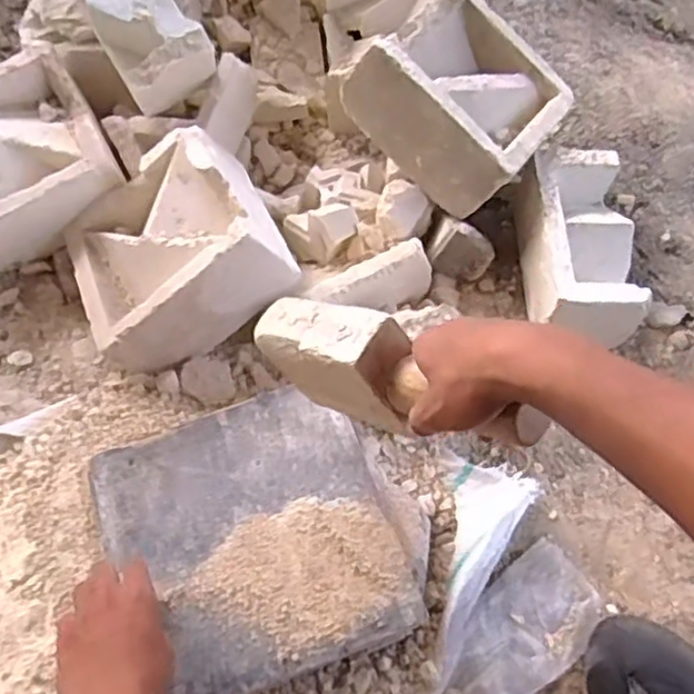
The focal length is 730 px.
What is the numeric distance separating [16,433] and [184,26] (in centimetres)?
47.4

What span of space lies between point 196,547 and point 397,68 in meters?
0.510

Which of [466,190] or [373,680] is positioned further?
[466,190]

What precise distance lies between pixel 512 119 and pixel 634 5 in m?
0.622

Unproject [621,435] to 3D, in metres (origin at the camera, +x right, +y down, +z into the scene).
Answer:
(0.129, 0.042, 0.347)

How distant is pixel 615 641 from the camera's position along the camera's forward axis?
64.1cm

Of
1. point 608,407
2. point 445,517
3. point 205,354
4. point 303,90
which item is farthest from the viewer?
point 303,90

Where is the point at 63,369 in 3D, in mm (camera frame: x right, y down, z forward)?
(-306, 25, 794)

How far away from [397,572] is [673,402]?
13.86 inches

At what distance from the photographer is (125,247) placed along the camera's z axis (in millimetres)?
784

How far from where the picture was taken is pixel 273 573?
2.068 ft

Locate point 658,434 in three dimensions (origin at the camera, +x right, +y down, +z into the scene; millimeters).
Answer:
(140, 39, 329)

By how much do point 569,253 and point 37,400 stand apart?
1.900ft

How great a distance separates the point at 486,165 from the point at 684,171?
31.2 cm

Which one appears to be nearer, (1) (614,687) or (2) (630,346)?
(1) (614,687)

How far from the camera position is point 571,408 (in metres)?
0.369

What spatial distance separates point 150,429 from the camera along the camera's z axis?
729mm

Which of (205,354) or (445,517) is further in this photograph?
(205,354)

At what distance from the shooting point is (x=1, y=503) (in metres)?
0.691

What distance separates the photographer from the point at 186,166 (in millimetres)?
780

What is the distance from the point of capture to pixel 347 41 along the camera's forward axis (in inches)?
40.20

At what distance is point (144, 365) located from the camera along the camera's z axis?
765mm

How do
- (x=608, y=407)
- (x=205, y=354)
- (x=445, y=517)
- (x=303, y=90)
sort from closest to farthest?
(x=608, y=407) < (x=445, y=517) < (x=205, y=354) < (x=303, y=90)
